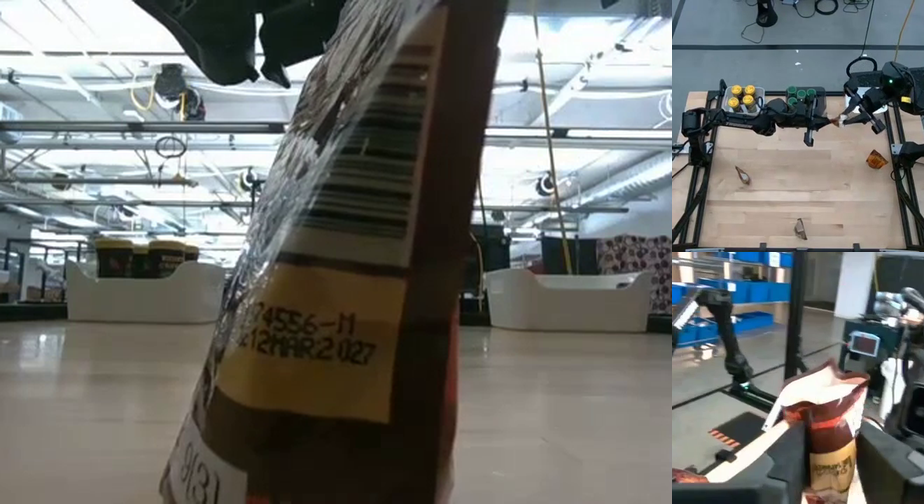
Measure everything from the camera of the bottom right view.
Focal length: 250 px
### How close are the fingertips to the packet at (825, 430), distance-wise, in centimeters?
The gap is 1.8 cm.

